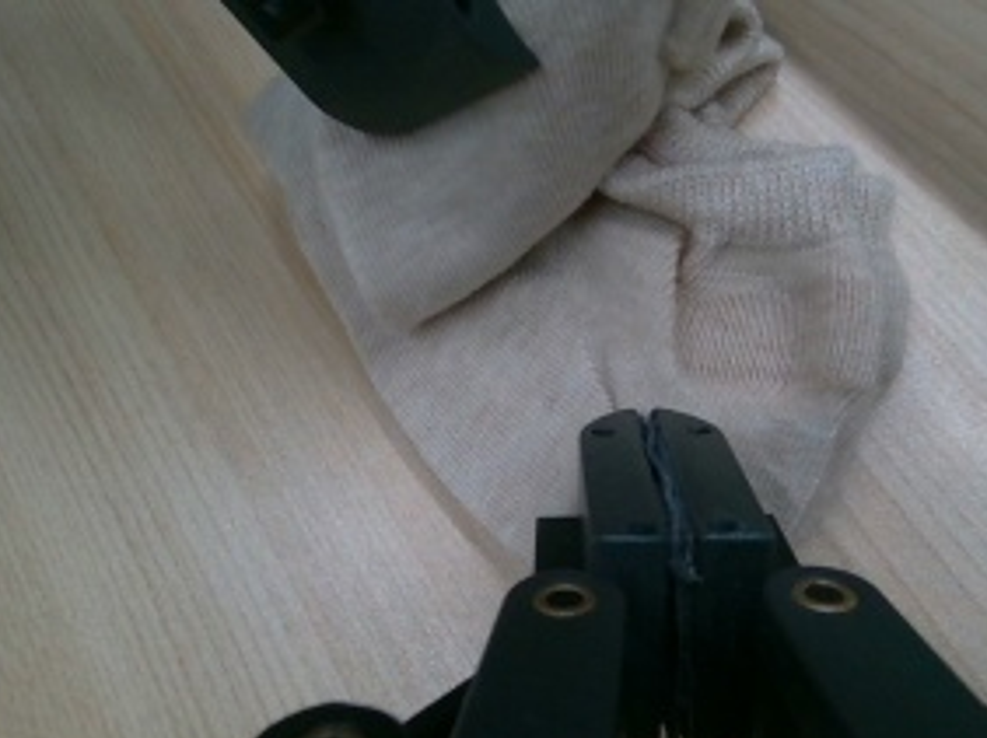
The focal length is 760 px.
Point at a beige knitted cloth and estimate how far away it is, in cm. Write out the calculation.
Position in the image: (547, 306)
Edges: (367, 362), (883, 183)
Span in pixels = sqrt((883 - 367)^2 + (362 - 183)^2) = 546 px
Physical span ≈ 8.2 cm
Depth = focal length * physical span / span in pixels = 760 * 8.2 / 546 = 11.4 cm
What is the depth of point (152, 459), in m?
0.129
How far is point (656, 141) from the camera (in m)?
0.111
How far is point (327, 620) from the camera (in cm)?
11.6
